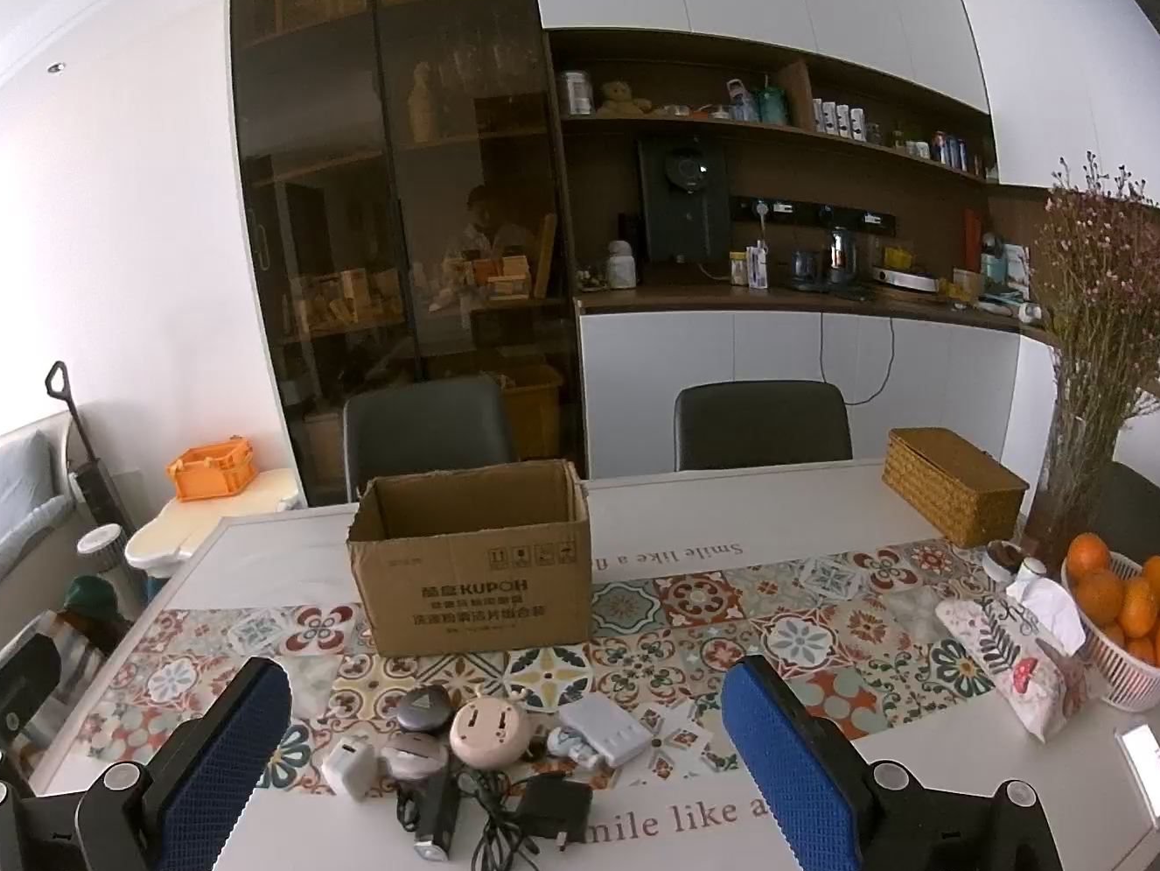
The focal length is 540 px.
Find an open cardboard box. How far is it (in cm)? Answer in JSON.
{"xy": [469, 578], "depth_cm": 50.5}
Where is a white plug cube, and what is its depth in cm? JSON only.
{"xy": [348, 769], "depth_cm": 38.2}
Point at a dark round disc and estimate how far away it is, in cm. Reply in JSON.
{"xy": [422, 708], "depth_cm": 46.0}
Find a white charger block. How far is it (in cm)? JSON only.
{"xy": [606, 736], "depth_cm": 41.7}
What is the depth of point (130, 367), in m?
1.683
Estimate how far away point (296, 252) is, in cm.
124.5
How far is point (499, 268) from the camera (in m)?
1.301
